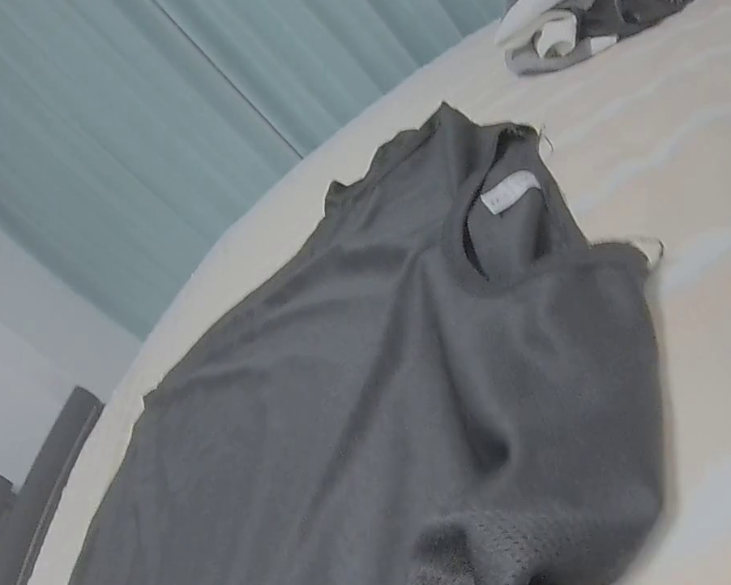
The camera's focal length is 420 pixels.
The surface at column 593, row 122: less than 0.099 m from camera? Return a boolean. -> False
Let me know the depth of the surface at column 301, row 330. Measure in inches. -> 11.2 in
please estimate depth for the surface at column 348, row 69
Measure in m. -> 1.546 m
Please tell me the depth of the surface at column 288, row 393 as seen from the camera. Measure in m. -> 0.241 m
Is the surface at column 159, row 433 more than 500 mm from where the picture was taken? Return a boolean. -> False
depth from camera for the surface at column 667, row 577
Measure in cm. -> 6.1 cm
